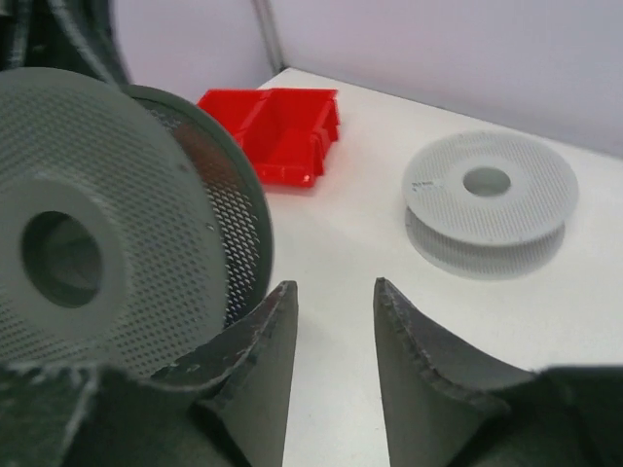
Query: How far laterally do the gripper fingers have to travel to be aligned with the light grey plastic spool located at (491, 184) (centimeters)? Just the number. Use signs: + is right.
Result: 18.8
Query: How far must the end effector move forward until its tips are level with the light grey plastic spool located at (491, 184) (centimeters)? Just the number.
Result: 29.6
